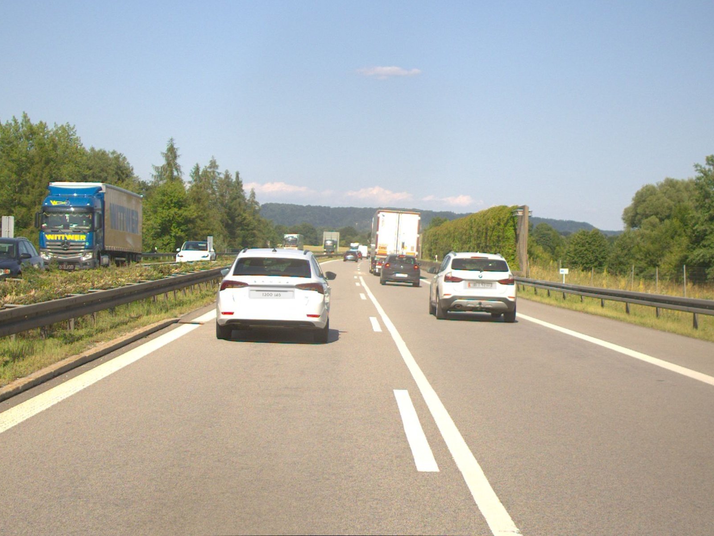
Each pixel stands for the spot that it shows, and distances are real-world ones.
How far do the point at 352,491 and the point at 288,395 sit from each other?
589 cm

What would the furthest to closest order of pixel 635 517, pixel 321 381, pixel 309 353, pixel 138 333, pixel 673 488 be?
1. pixel 138 333
2. pixel 309 353
3. pixel 321 381
4. pixel 673 488
5. pixel 635 517

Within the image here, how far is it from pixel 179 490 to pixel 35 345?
8.86m

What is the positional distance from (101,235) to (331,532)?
61431mm

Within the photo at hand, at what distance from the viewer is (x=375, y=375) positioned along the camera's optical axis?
1790 cm

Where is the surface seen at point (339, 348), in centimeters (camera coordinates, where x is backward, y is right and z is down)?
(-2245, -26, 117)

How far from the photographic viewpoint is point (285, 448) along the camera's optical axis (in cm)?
1137

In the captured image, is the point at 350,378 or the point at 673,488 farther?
the point at 350,378

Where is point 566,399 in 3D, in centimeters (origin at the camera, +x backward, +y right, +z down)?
(-1565, 214, 133)

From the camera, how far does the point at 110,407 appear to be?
1388 cm

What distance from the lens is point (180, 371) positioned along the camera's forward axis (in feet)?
58.4

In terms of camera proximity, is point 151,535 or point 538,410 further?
point 538,410

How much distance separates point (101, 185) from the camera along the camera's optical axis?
7044 centimetres

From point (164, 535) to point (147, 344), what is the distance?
14.0 m

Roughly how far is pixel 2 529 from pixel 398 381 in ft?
30.7

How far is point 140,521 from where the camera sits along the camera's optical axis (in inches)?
327

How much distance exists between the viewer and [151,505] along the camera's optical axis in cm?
880

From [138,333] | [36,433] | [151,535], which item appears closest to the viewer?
[151,535]

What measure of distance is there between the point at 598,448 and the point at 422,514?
136 inches

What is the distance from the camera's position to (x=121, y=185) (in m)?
71.0

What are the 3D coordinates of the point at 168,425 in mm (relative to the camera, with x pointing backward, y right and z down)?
(-12688, -1564, 1295)

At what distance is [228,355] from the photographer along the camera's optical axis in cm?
2047

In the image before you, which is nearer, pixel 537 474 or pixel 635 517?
pixel 635 517
